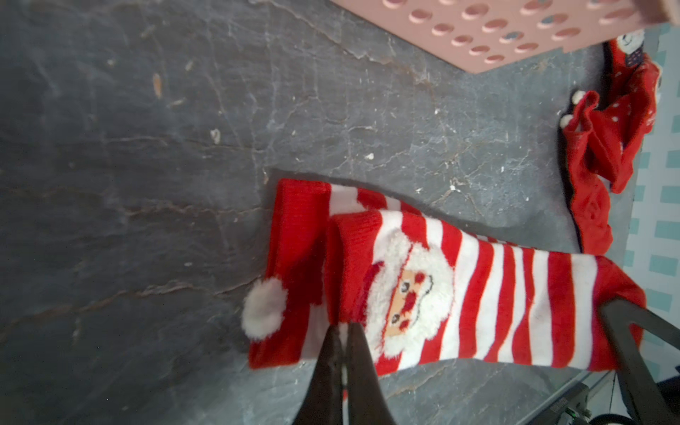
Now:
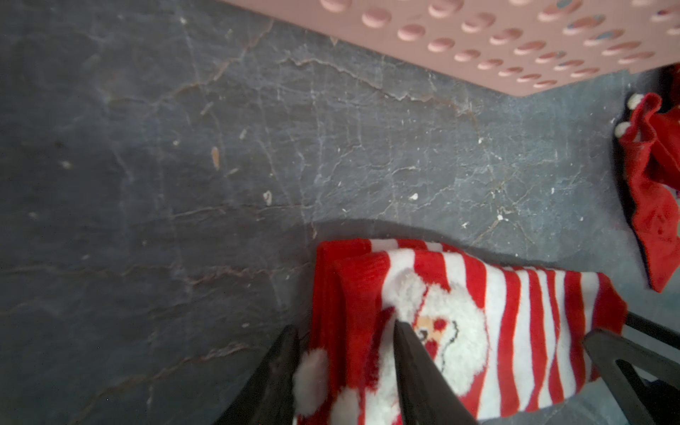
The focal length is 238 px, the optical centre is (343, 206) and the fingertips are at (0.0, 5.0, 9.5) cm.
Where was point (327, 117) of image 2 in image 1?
[282, 63]
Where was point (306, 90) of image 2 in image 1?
[260, 31]
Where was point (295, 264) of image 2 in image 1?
[244, 207]
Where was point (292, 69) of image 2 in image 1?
[245, 7]
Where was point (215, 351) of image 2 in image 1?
[153, 288]
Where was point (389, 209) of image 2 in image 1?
[344, 165]
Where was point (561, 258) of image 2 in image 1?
[507, 232]
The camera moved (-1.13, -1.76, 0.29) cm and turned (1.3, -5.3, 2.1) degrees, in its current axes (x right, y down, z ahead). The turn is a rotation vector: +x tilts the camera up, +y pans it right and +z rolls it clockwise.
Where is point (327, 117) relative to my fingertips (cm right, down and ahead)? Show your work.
Same point in image 1: (282, 63)
Lens distortion: small
With the camera's turn undone = (282, 63) rotated by (-1.3, 5.3, -2.1) degrees = (301, 75)
Disparity in y = 75 − 117 = -42 px
Pixels from centre = 75 − 206 = -131 px
Depth = (focal length × move down − pixels from centre × move ahead) ÷ disparity = (238 × (-1.76) − (-131) × 0.29) ÷ (-42) = (-418.88 − (-37.99)) ÷ (-42) = -380.89 ÷ (-42) = 9.1 cm
Right of the camera ≈ -0.6 cm
Down from the camera ≈ -3.2 cm
From the fingertips = (right, down, depth) − fingertips = (-0.6, -3.2, 9.1) − (0.0, 5.0, 9.5) = (-0.6, -8.2, -0.4) cm
Would closing now pinch that exact spot? no
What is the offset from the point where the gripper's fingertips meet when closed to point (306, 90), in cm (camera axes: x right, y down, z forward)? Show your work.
Same point in image 1: (260, 31)
Lens distortion: small
With the camera's turn undone = (260, 31) rotated by (-1.3, 5.3, -2.1) degrees = (279, 47)
Disparity in y = 47 − 90 = -43 px
Pixels from centre = 47 − 206 = -159 px
Depth = (focal length × move down − pixels from centre × move ahead) ÷ disparity = (238 × (-1.76) − (-159) × 0.29) ÷ (-43) = (-418.88 − (-46.11)) ÷ (-43) = -372.77 ÷ (-43) = 8.7 cm
Right of the camera ≈ -1.3 cm
Down from the camera ≈ -4.0 cm
From the fingertips = (right, down, depth) − fingertips = (-1.3, -4.0, 8.7) − (0.0, 5.0, 9.5) = (-1.3, -9.0, -0.8) cm
Would closing now pinch that exact spot? no
